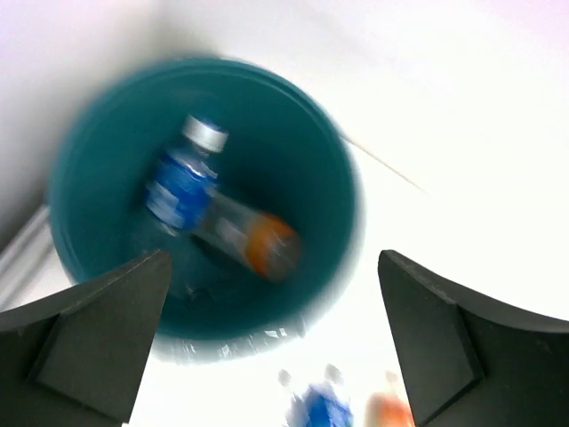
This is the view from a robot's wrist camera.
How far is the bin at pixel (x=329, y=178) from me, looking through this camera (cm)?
34.9 centimetres
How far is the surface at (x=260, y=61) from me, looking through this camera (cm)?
59.8 centimetres
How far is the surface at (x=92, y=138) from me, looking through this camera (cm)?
27.2 centimetres
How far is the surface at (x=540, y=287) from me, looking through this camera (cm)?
72.8 centimetres
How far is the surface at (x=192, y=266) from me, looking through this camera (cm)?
50.1 centimetres
